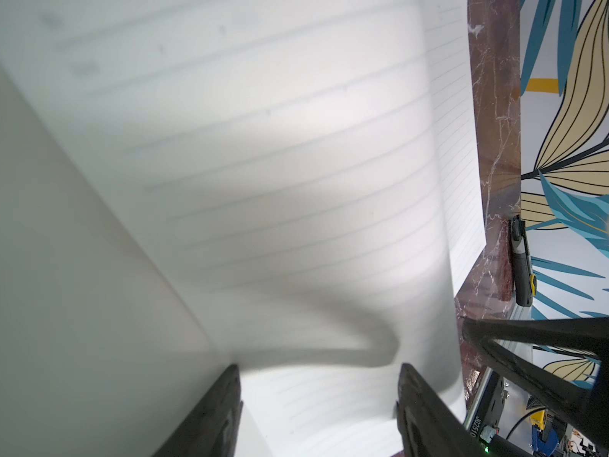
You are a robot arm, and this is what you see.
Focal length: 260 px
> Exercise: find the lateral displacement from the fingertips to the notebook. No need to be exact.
1 centimeter left
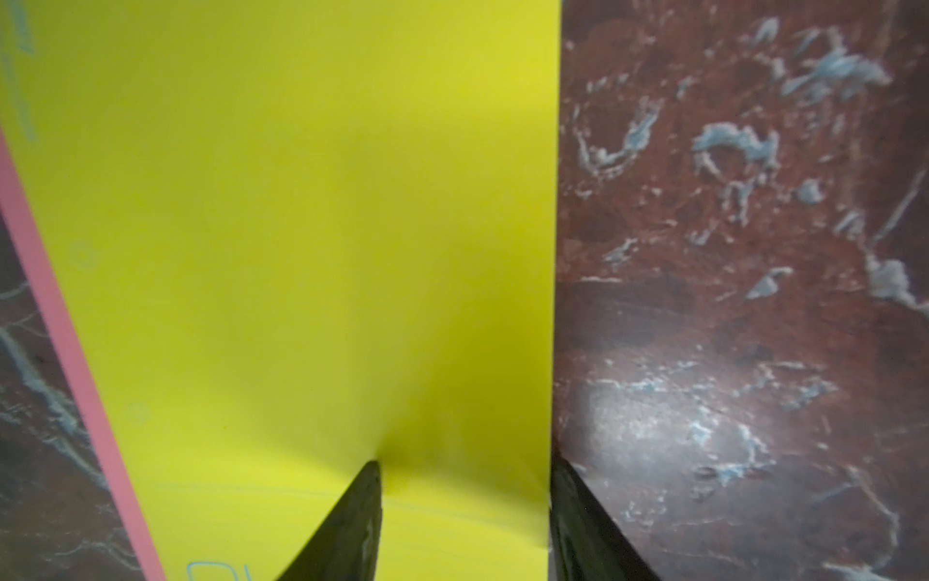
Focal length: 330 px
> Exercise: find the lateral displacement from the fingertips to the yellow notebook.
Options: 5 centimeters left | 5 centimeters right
5 centimeters left
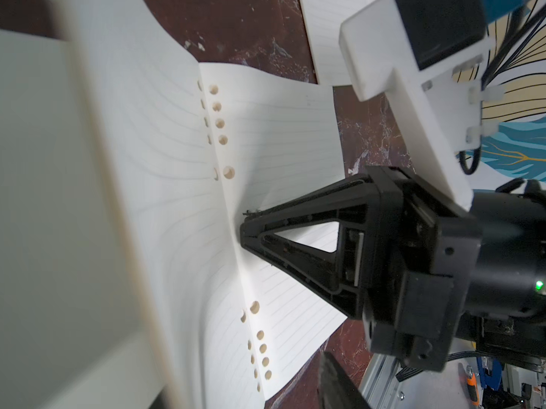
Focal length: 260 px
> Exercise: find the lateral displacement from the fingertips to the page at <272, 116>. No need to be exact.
1 centimeter right
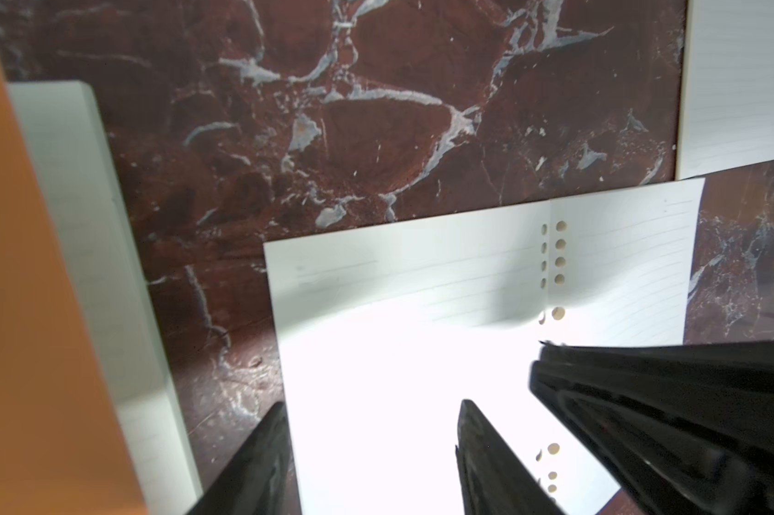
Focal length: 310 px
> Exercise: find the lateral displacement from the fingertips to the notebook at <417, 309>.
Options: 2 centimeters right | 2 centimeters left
2 centimeters right
